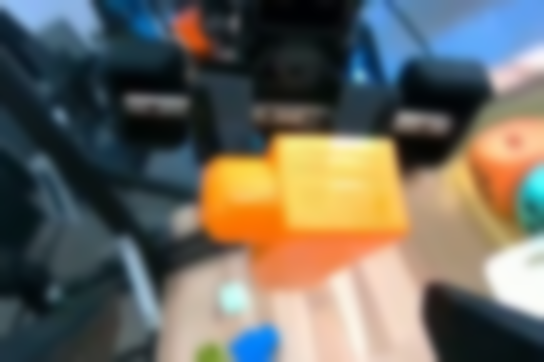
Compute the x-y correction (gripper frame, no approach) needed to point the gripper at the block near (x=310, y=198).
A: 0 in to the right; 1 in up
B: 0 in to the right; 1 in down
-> A
